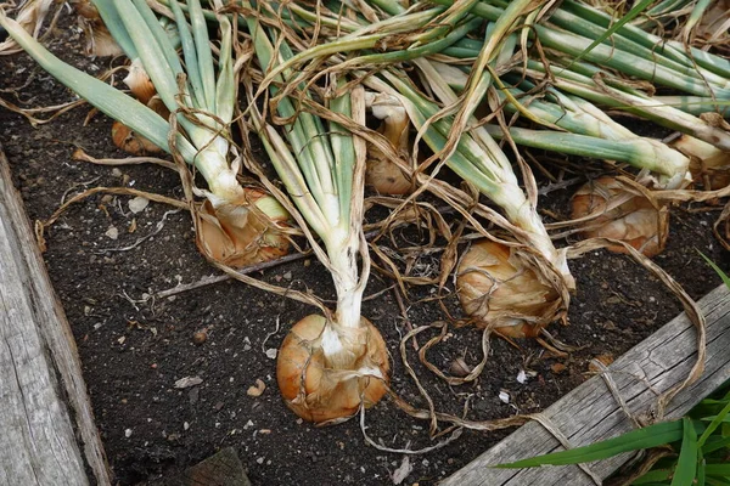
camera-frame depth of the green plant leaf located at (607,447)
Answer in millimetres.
751

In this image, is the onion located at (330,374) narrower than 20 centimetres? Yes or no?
Yes

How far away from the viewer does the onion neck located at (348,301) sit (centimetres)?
81

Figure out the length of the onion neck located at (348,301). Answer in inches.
4

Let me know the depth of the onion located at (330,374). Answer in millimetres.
777

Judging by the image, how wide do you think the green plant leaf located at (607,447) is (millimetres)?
13

